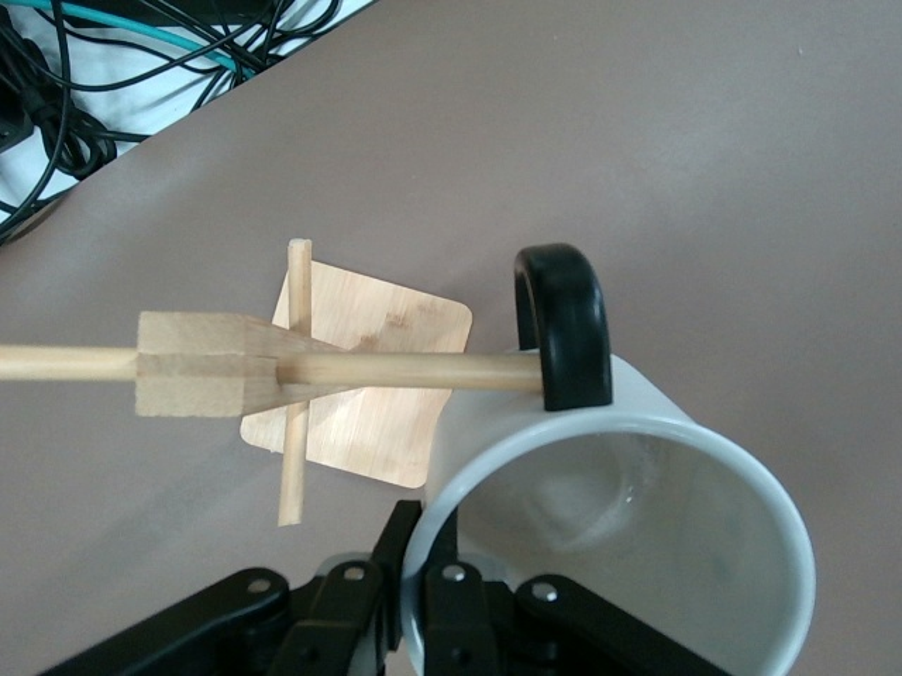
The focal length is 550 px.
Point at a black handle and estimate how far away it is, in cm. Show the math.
Position in the image: (561, 323)
Opposite edges: (553, 244), (572, 407)
Span in pixels = sqrt((572 - 553)^2 + (407 - 244)^2) = 164 px
Physical span ≈ 3.9 cm
Distance = focal length * physical span / span in pixels = 550 * 3.9 / 164 = 13.1 cm
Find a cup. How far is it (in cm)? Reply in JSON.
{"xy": [594, 485], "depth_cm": 20.5}
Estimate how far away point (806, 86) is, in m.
0.507
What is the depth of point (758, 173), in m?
0.499
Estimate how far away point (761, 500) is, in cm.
12.8
